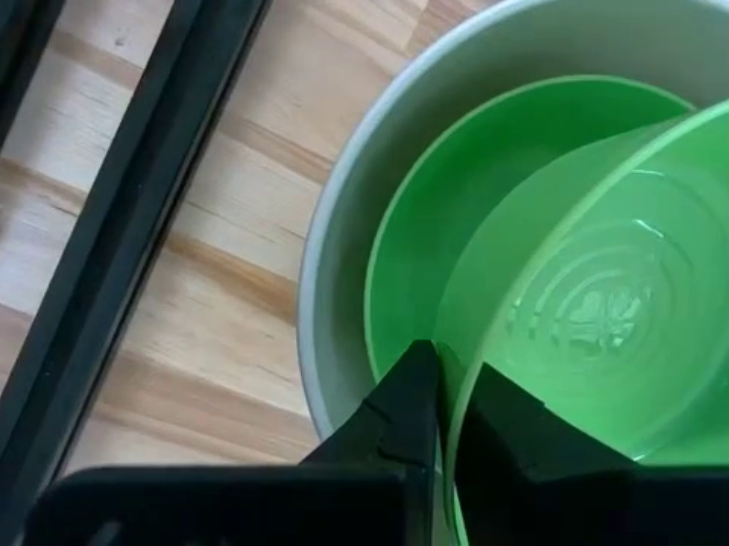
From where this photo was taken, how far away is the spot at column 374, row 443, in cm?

6.3 cm or so.

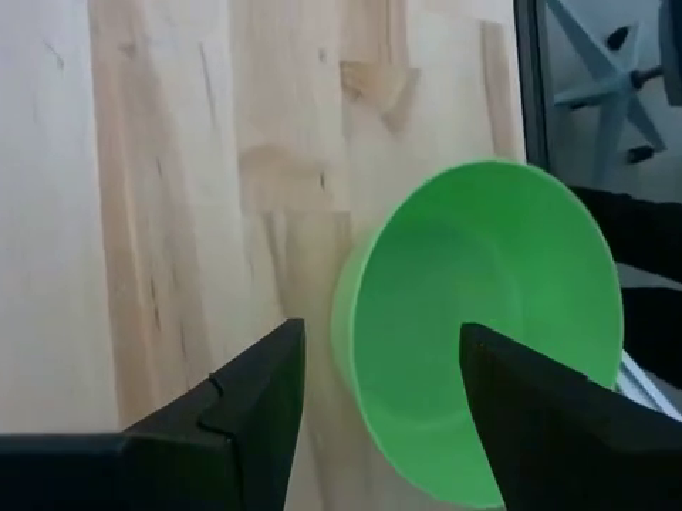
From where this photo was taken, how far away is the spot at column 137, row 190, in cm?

16.5 cm or so.

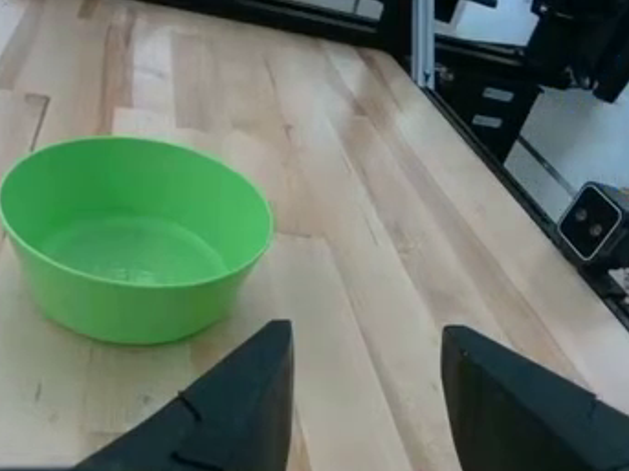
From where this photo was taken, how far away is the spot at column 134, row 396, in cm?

23.5 cm or so.

